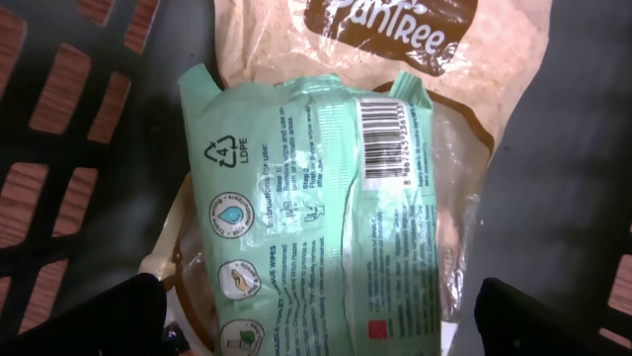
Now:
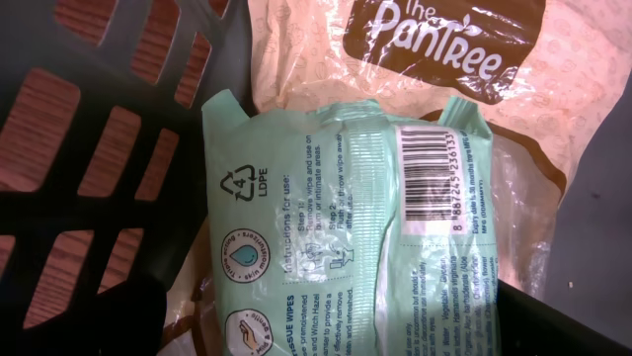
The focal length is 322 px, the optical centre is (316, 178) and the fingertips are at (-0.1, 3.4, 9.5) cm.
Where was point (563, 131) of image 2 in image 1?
[493, 99]
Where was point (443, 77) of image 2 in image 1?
[394, 51]
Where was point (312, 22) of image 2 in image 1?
out of view
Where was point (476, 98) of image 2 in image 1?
[422, 70]
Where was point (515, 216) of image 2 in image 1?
[454, 173]
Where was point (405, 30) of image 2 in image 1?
[360, 7]
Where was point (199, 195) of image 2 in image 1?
[156, 142]
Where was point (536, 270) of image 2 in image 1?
[469, 217]
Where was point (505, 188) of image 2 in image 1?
[445, 150]
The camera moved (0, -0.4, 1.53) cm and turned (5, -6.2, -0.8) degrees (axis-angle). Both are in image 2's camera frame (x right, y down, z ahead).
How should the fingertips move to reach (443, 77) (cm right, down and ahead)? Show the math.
In image 1: (394, 51)
Lens distortion: small, but the point shifts too little to triangulate reliably
Depth by eye ~ 12.5 cm
Right of the camera = (x - centre x) * depth / focal length = (443 - 316) * 12.5 / 322 = 4.9 cm
Down from the camera = (y - centre y) * depth / focal length = (77 - 178) * 12.5 / 322 = -3.9 cm
Offset = (right, down, depth) - fingertips = (4.9, -3.9, 12.5) - (-0.1, 3.4, 9.5) = (5.0, -7.3, 3.0) cm
If I closed now, would that point be between the fingertips? no
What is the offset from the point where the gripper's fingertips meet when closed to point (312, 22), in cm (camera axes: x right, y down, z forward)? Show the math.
In image 1: out of view, so can't triangulate
Depth by eye ~ 12.1 cm
Right of the camera = (x - centre x) * depth / focal length = (312 - 316) * 12.1 / 322 = -0.2 cm
Down from the camera = (y - centre y) * depth / focal length = (22 - 178) * 12.1 / 322 = -5.9 cm
Offset = (right, down, depth) - fingertips = (-0.2, -5.9, 12.1) - (-0.1, 3.4, 9.5) = (-0.1, -9.3, 2.6) cm
If I closed now, would that point be between the fingertips? no
